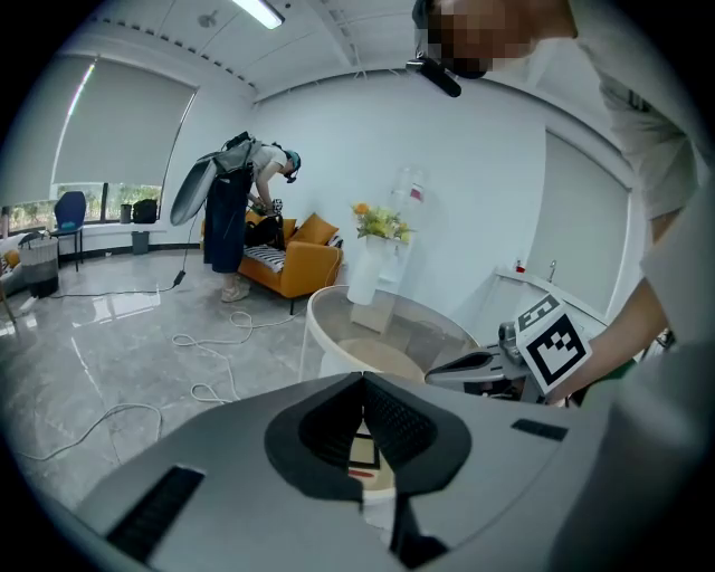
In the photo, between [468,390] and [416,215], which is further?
[416,215]

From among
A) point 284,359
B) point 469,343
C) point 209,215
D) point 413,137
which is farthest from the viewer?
point 413,137

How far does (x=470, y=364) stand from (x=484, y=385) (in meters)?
0.06

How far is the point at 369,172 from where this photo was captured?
1414mm

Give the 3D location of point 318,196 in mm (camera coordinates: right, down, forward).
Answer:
(-439, -967, 1642)

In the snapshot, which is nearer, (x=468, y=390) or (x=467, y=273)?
(x=468, y=390)

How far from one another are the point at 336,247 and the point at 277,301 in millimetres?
742

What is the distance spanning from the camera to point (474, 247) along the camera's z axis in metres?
1.22

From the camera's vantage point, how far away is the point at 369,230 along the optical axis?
524 millimetres

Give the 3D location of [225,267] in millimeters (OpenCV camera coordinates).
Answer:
(-913, -130, 960)

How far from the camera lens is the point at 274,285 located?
3.801 feet

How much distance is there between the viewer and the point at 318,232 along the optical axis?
1566 mm

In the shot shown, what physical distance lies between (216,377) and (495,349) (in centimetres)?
93.1

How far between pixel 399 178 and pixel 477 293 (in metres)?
1.12

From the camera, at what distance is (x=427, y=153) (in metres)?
1.20

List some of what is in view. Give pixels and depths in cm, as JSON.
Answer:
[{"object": "person", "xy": [240, 213], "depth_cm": 92.2}, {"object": "orange sofa", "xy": [296, 263], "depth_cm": 110.9}]

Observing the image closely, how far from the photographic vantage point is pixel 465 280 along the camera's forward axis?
1.29 metres

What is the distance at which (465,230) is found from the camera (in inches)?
48.02
